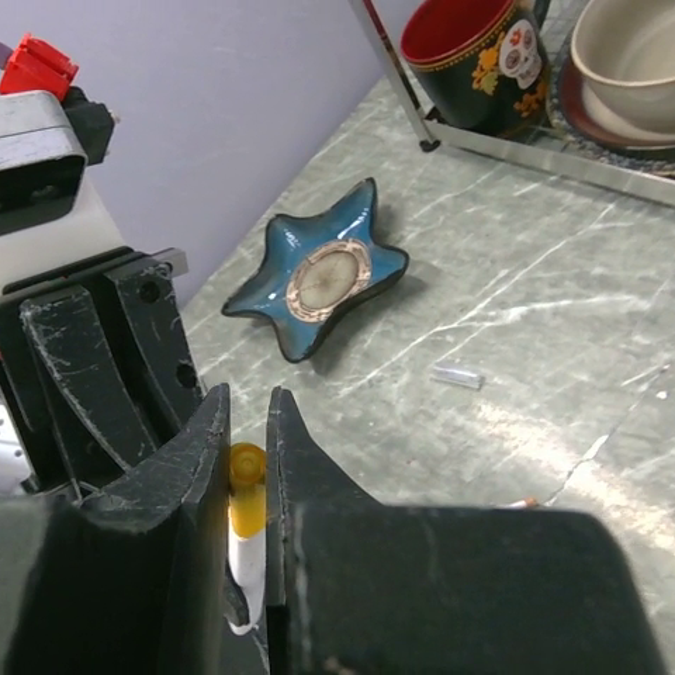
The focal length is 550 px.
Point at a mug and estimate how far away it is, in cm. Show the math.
Location: (474, 52)
Edge pixels: (411, 68), (549, 68)
Span in the image = 549 - 411 = 138 px
True span ≈ 12.1 cm
Depth = focal length · true span / span in the image = 550 · 12.1 / 138 = 48.2 cm
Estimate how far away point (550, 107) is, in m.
0.47
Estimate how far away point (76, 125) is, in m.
0.17
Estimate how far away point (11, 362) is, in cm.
18.2
